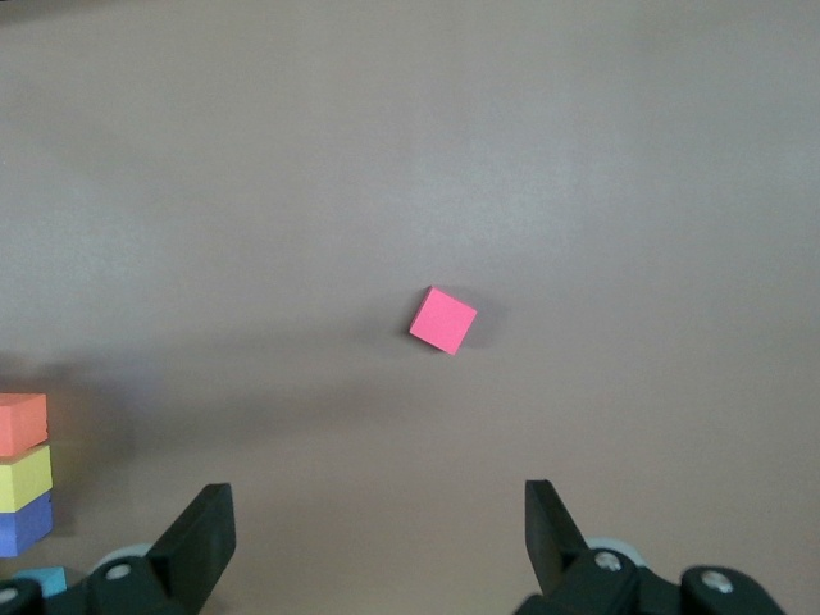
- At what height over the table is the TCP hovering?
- about 47.9 cm
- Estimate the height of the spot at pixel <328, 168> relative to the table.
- about 0.0 cm
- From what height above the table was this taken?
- about 63.6 cm
